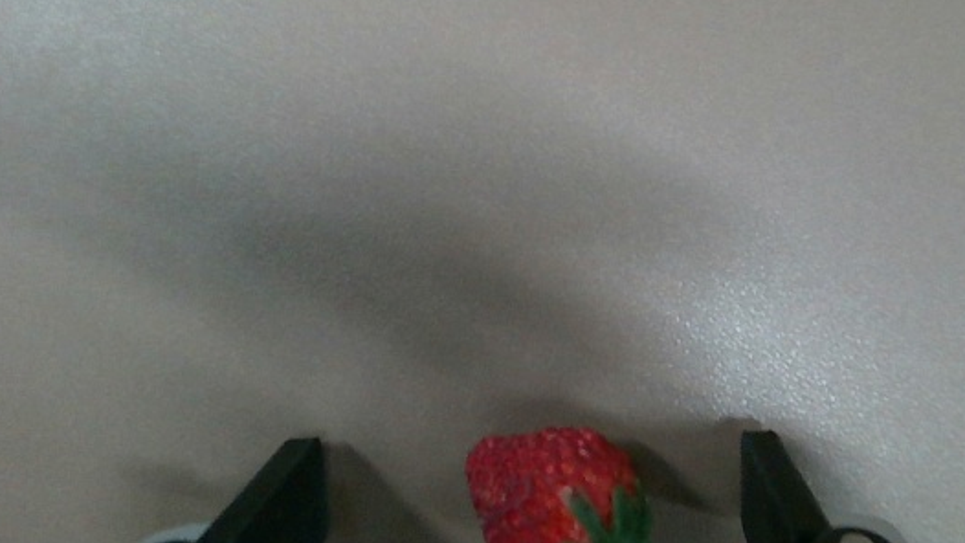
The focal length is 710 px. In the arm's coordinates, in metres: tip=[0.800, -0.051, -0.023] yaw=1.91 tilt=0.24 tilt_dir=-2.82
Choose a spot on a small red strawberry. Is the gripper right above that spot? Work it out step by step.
Small red strawberry: at (560, 503)
Going straight down, the gripper lands at: (535, 453)
Error right in the picture: about 0.007 m
Error up in the picture: about 0.002 m
Picture right, in the arm's axes = (cos(yaw), sin(yaw)) = (cos(1.91), sin(1.91)) = (-0.333, 0.943)
Picture up, in the arm's axes = (-sin(yaw), cos(yaw)) = (-0.943, -0.333)
Move = error right * picture right + error up * picture up = 0.007 * (-0.333, 0.943) + 0.002 * (-0.943, -0.333) = (-0.004, 0.006) m
Target = tip + move = (0.800, -0.051) + (-0.004, 0.006) = (0.796, -0.045) m
Distance to move = sqrt((-0.004)^2 + 0.006^2) = 0.007 m
Lined up (within 0.02 m)? 0.007 < 0.02, so yes
